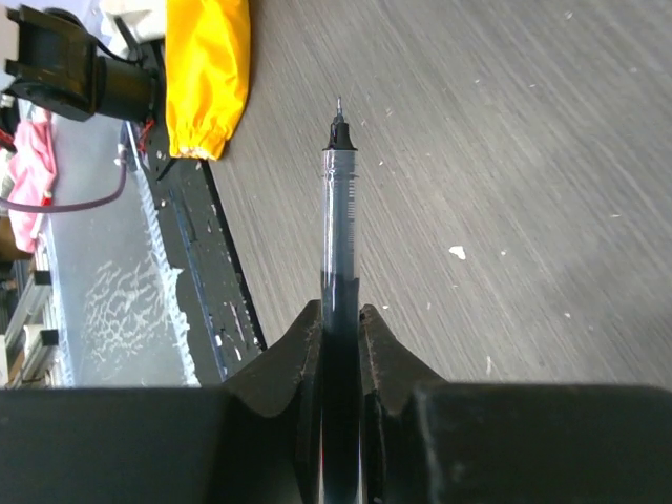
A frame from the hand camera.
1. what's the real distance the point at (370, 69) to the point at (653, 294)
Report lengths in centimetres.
22.0cm
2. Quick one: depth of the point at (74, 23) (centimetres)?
45.8cm
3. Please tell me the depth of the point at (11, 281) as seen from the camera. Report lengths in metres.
3.611m
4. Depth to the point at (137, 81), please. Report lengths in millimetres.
502mm
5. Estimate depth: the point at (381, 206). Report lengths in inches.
11.9in
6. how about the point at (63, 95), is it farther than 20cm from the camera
yes
